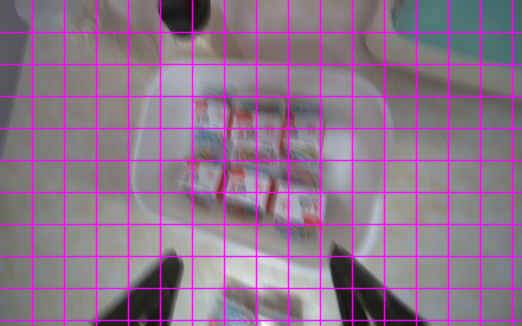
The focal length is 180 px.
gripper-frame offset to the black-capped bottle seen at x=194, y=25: 6 cm left, then 11 cm up, then 13 cm forward
